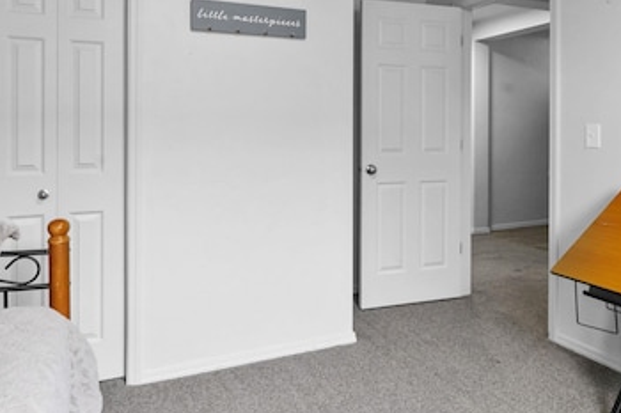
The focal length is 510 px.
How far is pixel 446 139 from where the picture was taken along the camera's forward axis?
391cm

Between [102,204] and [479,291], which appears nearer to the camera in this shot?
[102,204]

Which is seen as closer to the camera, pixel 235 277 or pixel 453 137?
pixel 235 277

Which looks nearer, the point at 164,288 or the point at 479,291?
the point at 164,288

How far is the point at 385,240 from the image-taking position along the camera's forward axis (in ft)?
12.5

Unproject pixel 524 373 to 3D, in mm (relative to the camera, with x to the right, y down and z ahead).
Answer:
(1156, 893, 2758)

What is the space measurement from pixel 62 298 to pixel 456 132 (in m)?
3.03

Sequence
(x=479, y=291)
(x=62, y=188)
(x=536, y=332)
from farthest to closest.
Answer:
1. (x=479, y=291)
2. (x=536, y=332)
3. (x=62, y=188)

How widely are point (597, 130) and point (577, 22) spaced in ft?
2.16

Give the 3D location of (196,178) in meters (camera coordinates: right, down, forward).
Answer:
(-0.62, -0.16, 2.77)

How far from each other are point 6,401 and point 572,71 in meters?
3.11

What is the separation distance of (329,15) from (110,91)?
4.33 feet

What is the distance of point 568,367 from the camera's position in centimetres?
282

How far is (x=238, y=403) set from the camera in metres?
2.49

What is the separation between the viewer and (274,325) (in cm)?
302

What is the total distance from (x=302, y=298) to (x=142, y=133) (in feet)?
4.32

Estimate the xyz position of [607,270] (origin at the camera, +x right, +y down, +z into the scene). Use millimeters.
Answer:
(1292, 273, 2184)

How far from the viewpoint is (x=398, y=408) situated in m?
2.41

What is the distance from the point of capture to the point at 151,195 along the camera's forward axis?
2675 millimetres

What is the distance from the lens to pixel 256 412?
240 centimetres

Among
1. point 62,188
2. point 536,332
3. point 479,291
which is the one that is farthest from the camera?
point 479,291

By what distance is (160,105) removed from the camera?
8.68 feet

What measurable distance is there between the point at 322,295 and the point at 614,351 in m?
1.66
